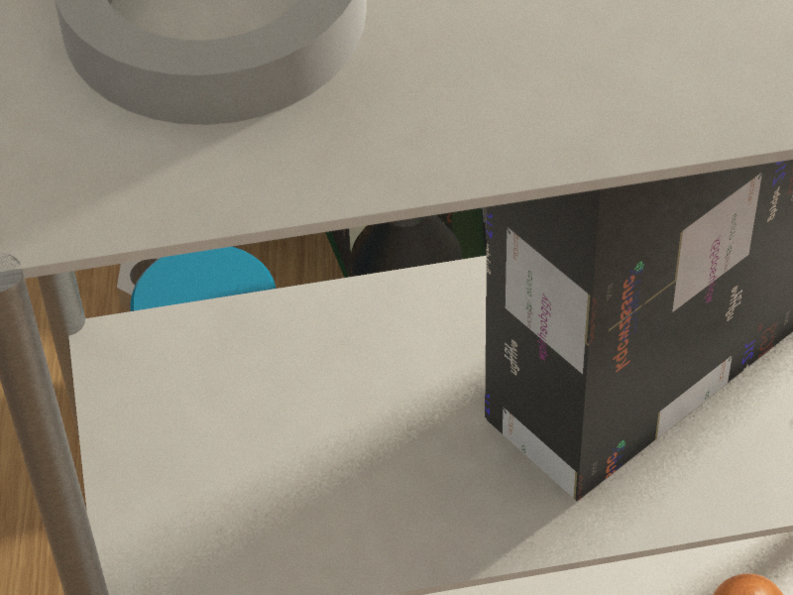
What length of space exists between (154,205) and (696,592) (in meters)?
0.56

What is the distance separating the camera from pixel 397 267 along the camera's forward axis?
112.4cm

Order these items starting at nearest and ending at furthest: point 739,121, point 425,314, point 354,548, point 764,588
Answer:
1. point 739,121
2. point 354,548
3. point 425,314
4. point 764,588

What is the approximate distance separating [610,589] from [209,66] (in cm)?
54.9

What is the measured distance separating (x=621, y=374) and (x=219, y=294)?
36.2cm

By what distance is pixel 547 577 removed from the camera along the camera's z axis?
116.2 centimetres

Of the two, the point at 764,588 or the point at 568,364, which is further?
the point at 764,588

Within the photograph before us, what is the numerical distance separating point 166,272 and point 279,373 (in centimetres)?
23.7

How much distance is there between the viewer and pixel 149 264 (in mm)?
1299

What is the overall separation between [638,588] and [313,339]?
296mm

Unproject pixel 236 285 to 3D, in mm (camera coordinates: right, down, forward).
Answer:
(-89, -7, 1163)

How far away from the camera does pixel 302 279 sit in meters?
1.31

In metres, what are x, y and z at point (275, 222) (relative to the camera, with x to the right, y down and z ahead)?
(-0.040, -0.025, 0.684)

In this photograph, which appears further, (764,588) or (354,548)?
(764,588)

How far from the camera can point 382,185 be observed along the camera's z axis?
69.3cm

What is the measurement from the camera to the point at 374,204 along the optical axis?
688 mm

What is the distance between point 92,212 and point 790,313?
1.236ft

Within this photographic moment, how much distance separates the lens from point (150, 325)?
38.17 inches

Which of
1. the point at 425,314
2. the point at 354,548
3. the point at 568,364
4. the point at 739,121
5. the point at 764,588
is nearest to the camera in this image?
the point at 739,121

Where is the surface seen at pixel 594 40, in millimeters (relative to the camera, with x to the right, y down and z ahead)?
(69, -90, 733)

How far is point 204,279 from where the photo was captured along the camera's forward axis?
3.825ft

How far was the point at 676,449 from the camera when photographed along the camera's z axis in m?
0.92

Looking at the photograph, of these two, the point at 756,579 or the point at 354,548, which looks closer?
the point at 354,548
